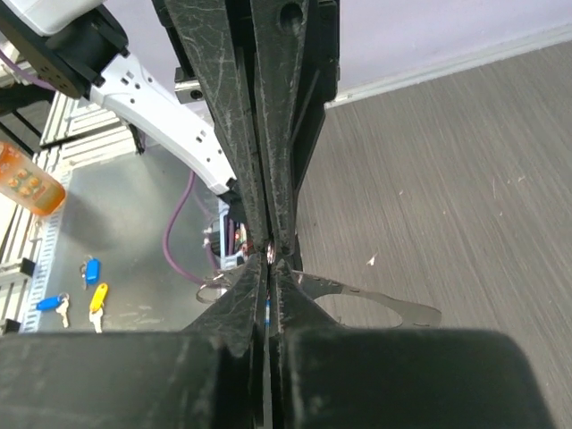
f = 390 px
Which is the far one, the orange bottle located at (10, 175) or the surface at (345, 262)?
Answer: The orange bottle located at (10, 175).
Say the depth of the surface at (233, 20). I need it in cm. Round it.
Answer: About 13 centimeters.
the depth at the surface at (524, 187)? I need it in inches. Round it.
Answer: Its depth is about 22 inches.
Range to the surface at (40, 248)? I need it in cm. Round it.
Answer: Estimated at 73 centimeters.
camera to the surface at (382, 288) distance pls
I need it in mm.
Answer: Maybe 528 millimeters.
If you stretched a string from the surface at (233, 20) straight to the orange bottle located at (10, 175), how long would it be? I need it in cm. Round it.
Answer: Estimated: 71 centimeters.
